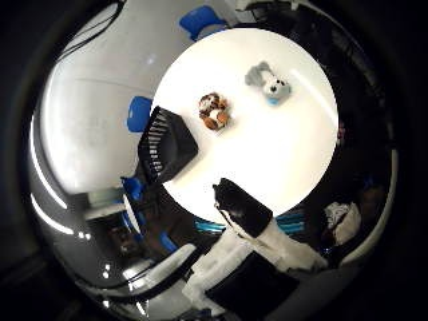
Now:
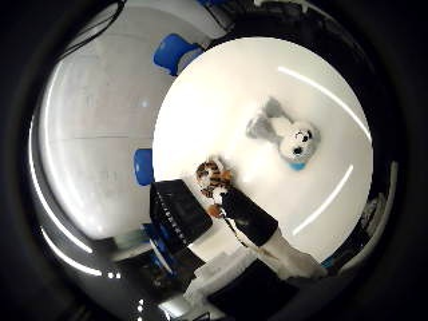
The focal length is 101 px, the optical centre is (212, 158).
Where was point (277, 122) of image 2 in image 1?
[264, 73]
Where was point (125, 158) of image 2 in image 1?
[118, 107]
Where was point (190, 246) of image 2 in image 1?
[168, 186]
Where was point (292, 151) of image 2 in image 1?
[270, 89]
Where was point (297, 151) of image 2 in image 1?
[273, 89]
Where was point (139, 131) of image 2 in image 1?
[140, 83]
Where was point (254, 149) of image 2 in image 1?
[247, 92]
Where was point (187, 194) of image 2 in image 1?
[183, 124]
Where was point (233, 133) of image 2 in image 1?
[235, 80]
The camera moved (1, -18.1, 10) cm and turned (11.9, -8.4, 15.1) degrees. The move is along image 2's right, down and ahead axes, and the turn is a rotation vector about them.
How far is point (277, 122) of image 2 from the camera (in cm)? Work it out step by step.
Same point in image 1: (264, 73)
Lens distortion: too large to triangulate
Estimated depth ≈ 15.4 cm
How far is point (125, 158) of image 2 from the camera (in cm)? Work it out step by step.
Same point in image 1: (118, 107)
Lens distortion: too large to triangulate
Estimated depth ≈ 155.6 cm
